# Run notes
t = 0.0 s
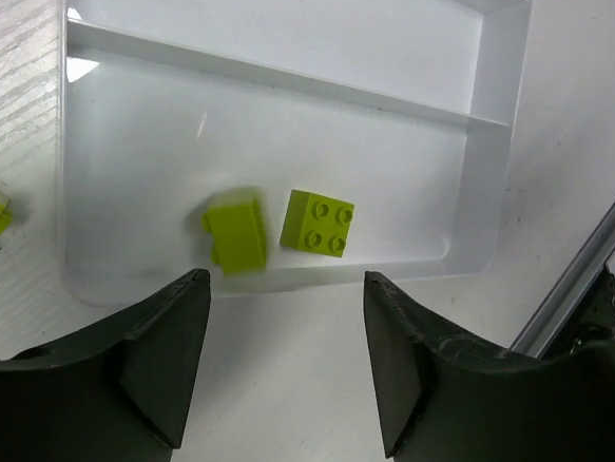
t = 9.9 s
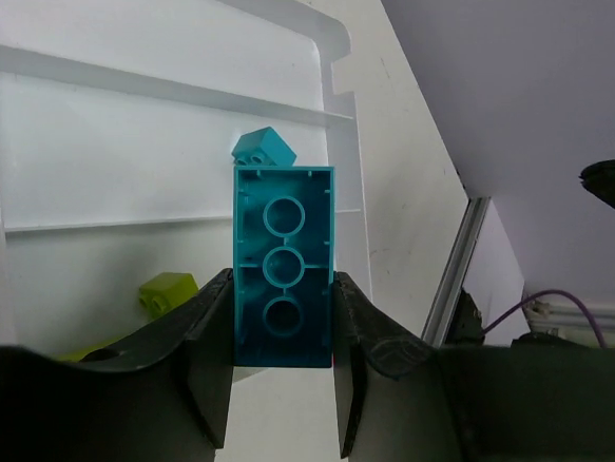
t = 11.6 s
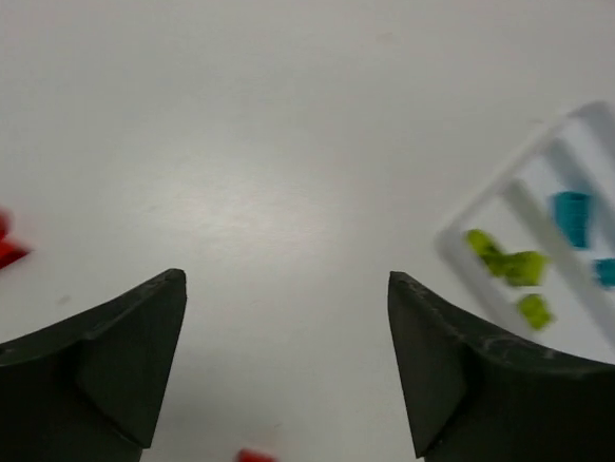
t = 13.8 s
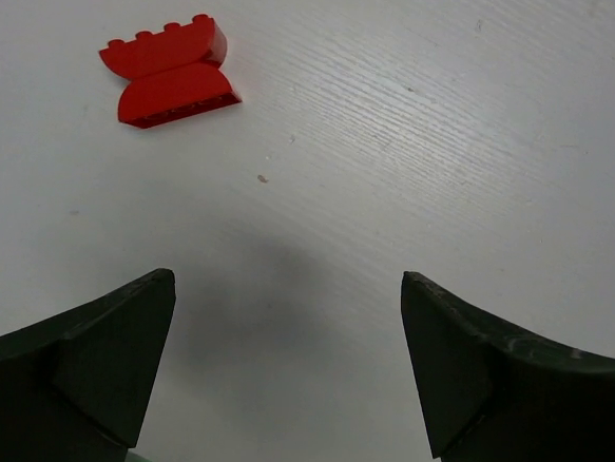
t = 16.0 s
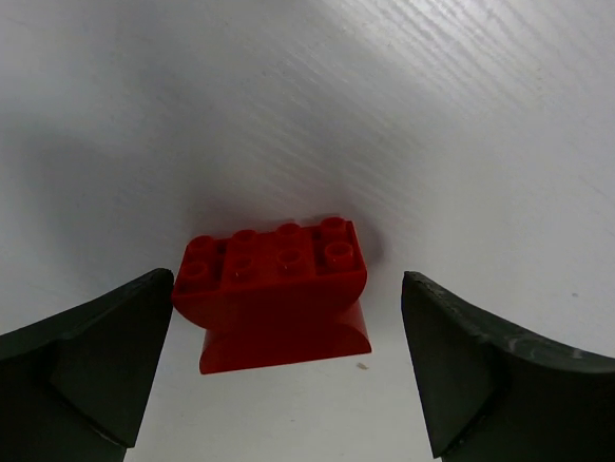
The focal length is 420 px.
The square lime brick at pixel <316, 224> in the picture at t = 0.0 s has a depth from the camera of 22.4 centimetres.
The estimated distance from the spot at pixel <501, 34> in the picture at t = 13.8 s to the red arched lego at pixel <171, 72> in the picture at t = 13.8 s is 18.7 centimetres.
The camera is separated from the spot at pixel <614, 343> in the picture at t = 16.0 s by 20.5 centimetres.
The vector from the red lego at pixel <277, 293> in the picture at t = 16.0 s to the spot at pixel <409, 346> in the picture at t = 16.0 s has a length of 4.8 centimetres.
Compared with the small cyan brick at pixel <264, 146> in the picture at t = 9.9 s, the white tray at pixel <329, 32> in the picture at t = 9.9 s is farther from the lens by 7.8 centimetres.
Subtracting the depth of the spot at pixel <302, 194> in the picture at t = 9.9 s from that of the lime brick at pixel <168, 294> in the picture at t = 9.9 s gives 8.5 centimetres.
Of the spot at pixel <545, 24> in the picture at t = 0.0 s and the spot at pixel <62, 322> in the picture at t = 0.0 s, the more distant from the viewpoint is the spot at pixel <545, 24> in the picture at t = 0.0 s.
